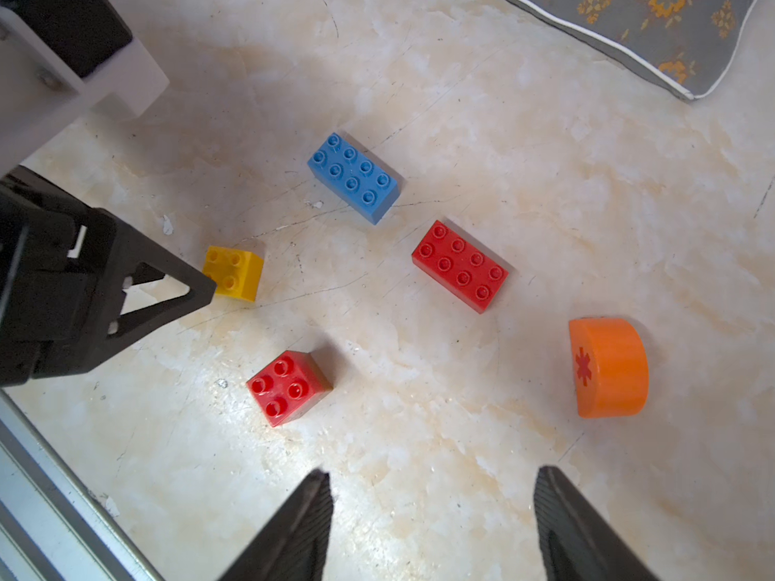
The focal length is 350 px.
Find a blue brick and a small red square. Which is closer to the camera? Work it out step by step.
Blue brick: pixel (348, 173), depth ~ 26.1 cm
Small red square: pixel (289, 384), depth ~ 21.1 cm
Comparison: 21.1 < 26.1
Closer to the camera: small red square
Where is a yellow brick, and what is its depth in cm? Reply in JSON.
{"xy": [231, 265], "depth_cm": 24.9}
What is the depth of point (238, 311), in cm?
26.2
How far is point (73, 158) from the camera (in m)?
0.284
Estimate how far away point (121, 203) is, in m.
0.277
